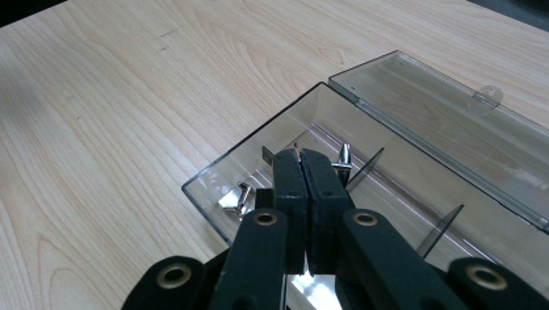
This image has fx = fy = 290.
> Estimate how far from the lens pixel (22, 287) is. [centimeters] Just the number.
17.9
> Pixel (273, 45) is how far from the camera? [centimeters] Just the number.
29.8
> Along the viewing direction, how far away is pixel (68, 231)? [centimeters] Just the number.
19.7
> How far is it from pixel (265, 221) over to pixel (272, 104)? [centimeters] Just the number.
19.4
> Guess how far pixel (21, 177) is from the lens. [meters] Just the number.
0.221
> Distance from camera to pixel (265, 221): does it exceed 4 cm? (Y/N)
Y
